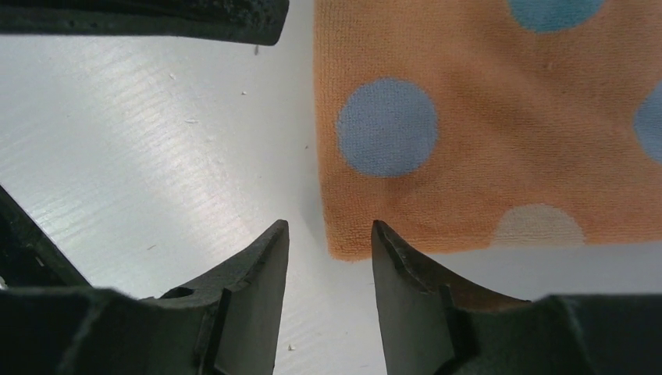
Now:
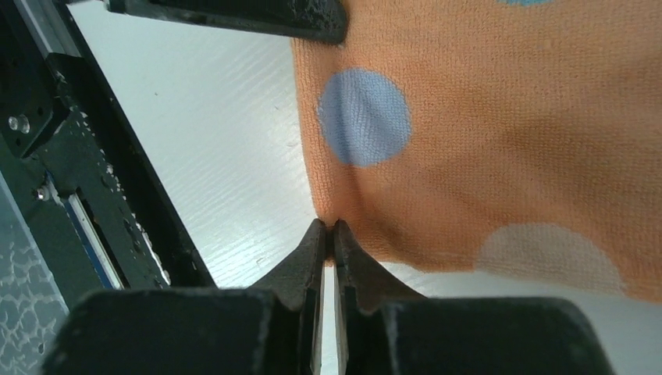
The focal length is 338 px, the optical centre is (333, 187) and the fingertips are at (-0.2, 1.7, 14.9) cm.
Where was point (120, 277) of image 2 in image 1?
out of view
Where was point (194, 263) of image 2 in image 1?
[40, 259]
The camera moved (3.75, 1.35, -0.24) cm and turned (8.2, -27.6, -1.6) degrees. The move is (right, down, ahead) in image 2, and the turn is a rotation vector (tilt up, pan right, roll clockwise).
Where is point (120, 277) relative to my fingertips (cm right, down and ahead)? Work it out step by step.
Match in image 1: out of view, so can't triangulate
Depth ≈ 24.4 cm
Right of the camera ≈ -15.6 cm
Down from the camera ≈ 6.6 cm
Offset = (right, down, depth) - fingertips = (-15.6, 6.6, 24.4) - (-0.2, 1.7, 14.9) = (-15.4, 4.9, 9.5) cm
Would the fingertips close on that exact spot? no
